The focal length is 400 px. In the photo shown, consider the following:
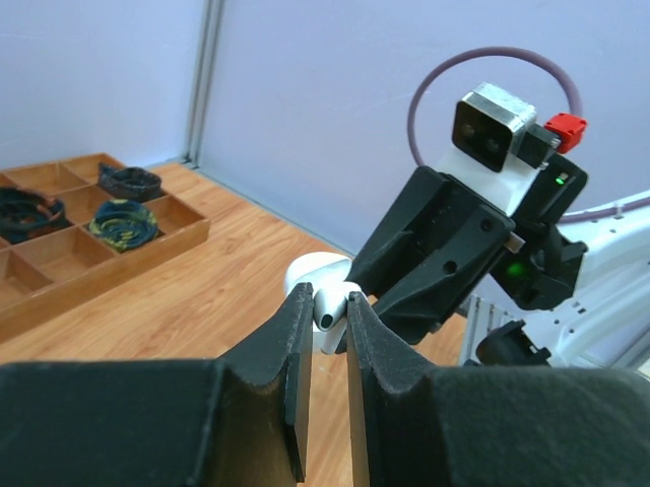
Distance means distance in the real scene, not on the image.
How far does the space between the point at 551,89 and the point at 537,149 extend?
50.7 centimetres

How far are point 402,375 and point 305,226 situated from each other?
0.860 meters

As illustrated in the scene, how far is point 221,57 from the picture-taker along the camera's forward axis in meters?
0.848

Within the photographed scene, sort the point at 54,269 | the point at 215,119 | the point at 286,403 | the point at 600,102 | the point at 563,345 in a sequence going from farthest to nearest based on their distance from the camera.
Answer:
the point at 215,119, the point at 600,102, the point at 54,269, the point at 563,345, the point at 286,403

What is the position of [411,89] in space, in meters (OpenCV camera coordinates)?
(0.147, -0.287, 0.719)

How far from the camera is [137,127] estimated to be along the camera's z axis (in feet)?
2.603

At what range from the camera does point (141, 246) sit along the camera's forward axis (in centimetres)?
55.3

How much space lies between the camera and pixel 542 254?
0.329 m

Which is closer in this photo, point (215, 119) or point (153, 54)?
point (153, 54)

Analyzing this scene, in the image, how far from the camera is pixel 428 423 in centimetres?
3.5

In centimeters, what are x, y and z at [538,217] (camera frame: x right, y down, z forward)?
(16.2, -2.3, 30.8)

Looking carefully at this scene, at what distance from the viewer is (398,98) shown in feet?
2.410

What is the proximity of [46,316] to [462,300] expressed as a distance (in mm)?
464

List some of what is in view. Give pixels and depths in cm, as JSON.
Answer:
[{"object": "white earbud", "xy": [327, 307], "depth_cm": 13.7}]

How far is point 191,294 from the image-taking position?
574mm

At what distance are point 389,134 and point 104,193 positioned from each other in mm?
512

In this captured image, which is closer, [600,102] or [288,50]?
[600,102]

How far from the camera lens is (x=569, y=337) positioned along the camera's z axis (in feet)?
1.481
